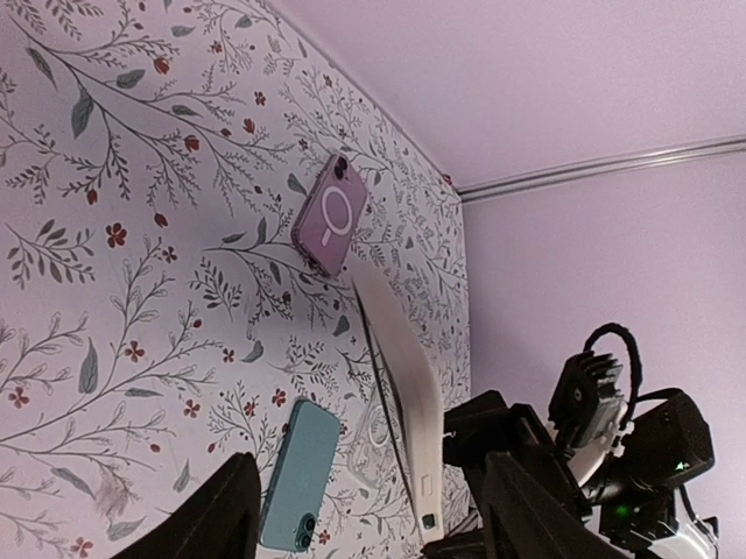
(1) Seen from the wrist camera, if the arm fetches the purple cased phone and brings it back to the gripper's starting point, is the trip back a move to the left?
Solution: no
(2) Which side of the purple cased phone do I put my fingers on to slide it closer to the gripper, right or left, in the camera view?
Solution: left
